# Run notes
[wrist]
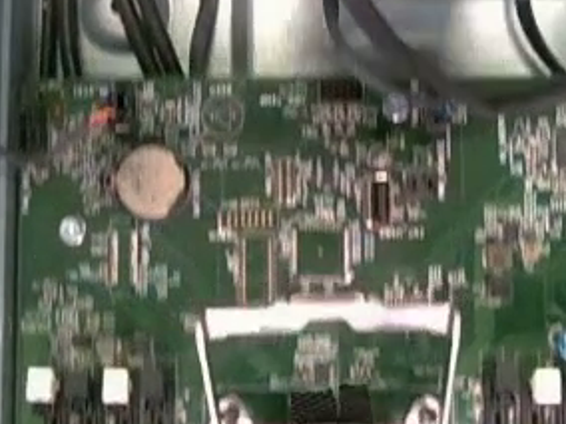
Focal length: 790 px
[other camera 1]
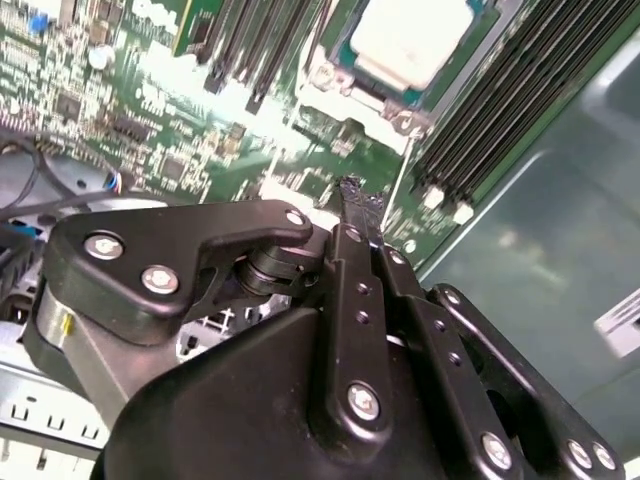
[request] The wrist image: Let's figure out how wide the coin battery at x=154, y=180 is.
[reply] 0.021 metres.
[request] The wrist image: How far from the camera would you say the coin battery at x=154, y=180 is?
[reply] 0.226 metres.
